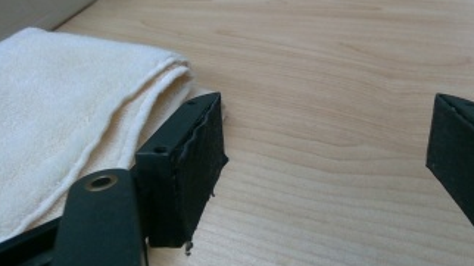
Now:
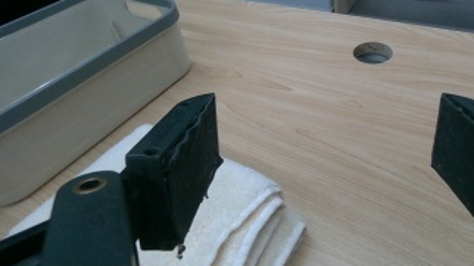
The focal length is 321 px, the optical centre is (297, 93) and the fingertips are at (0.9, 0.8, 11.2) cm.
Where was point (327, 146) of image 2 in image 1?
[250, 39]
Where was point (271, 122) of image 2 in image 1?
[190, 29]
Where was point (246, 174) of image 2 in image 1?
[145, 48]
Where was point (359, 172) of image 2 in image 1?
[284, 56]
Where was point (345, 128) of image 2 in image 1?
[269, 23]
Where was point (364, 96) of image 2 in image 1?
out of view
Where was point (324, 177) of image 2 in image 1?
[246, 65]
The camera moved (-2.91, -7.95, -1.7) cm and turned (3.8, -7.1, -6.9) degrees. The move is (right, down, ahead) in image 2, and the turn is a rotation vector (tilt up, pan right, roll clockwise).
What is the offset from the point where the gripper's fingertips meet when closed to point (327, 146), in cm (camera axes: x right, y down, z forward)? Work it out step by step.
In image 1: (250, 39)
Lens distortion: small
Corrected for the turn = (250, 39) rotated by (-3.8, 7.1, 6.9) degrees = (296, 58)
Parallax in y = 58 - 146 = -88 px
Pixels from centre = 58 - 93 = -35 px
Depth = (focal length * move down - pixels from centre * move ahead) / parallax = (321 * (-7.95) - (-35) * (-1.7)) / (-88) = (-2551.95 - 59.5) / (-88) = -2611.45 / (-88) = 29.7 cm
Right of the camera = (x - centre x) * depth / focal length = (327 - 297) * 29.7 / 321 = 2.8 cm
Down from the camera = (y - centre y) * depth / focal length = (146 - 93) * 29.7 / 321 = 4.9 cm
Offset = (right, down, depth) - fingertips = (2.8, 4.9, 29.7) - (0.9, 0.8, 11.2) = (1.9, 4.1, 18.5) cm
Would closing now pinch that exact spot? no
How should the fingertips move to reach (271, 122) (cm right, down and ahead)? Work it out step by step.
In image 1: (190, 29)
Lens distortion: small
Corrected for the turn = (190, 29) rotated by (-3.8, 7.1, 6.9) degrees = (240, 43)
Parallax in y = 43 - 122 = -79 px
Pixels from centre = 43 - 93 = -50 px
Depth = (focal length * move down - pixels from centre * move ahead) / parallax = (321 * (-7.95) - (-50) * (-1.7)) / (-79) = (-2551.95 - 85) / (-79) = -2636.95 / (-79) = 33.4 cm
Right of the camera = (x - centre x) * depth / focal length = (271 - 297) * 33.4 / 321 = -2.7 cm
Down from the camera = (y - centre y) * depth / focal length = (122 - 93) * 33.4 / 321 = 3.0 cm
Offset = (right, down, depth) - fingertips = (-2.7, 3.0, 33.4) - (0.9, 0.8, 11.2) = (-3.6, 2.2, 22.2) cm
Would closing now pinch that exact spot? no
